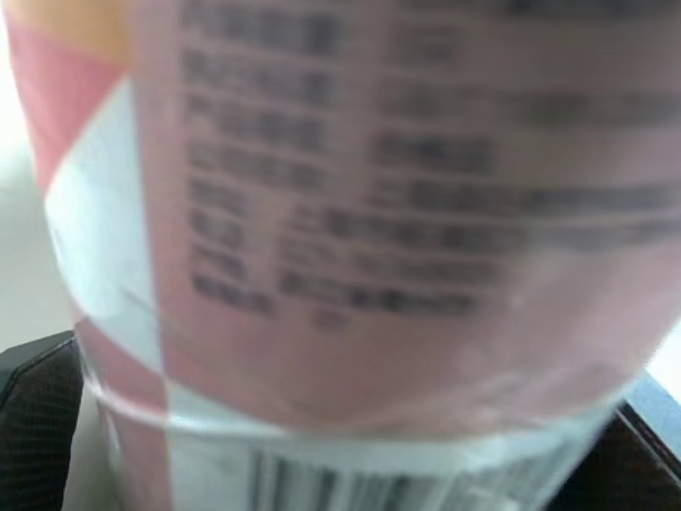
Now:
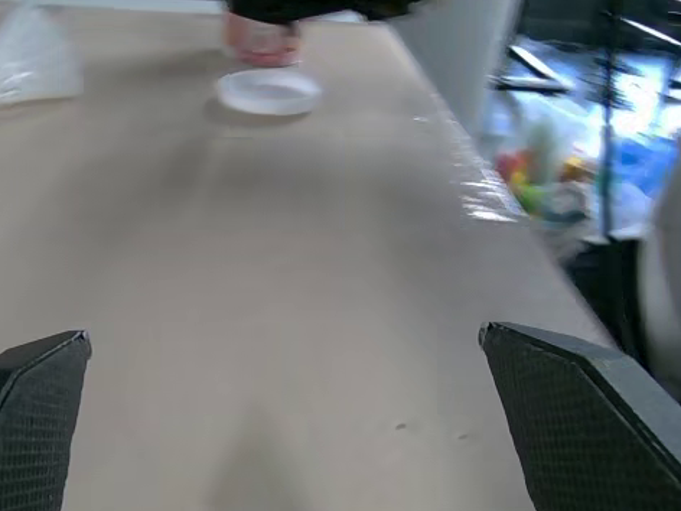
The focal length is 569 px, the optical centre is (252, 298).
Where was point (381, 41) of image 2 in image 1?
out of view
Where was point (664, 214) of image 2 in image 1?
out of view
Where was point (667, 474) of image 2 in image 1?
on the gripper
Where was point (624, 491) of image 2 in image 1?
on the gripper
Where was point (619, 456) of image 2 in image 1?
on the gripper
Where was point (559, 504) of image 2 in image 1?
on the gripper
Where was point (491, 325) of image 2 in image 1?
on the gripper
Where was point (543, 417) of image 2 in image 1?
on the gripper
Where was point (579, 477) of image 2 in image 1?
on the gripper
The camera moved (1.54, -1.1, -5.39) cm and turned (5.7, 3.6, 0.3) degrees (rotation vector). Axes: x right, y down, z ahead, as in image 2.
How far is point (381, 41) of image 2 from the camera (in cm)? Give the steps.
Match in image 1: out of view, so can't triangulate
Estimated depth ~ 56.8 cm
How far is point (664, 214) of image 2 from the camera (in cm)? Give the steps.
Match in image 1: out of view, so can't triangulate
Estimated depth ~ 56.2 cm
